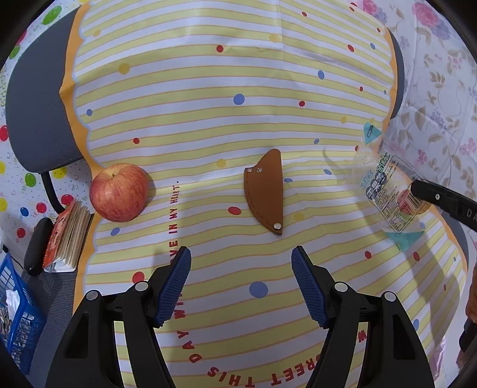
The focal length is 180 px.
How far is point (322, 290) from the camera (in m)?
0.072
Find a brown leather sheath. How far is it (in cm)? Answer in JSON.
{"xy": [264, 191], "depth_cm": 22.8}
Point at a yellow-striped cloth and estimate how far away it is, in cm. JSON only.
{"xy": [208, 89], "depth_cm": 18.3}
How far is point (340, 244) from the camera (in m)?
0.169
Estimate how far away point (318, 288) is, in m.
0.074
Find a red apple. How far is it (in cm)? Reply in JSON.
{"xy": [119, 192], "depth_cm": 17.2}
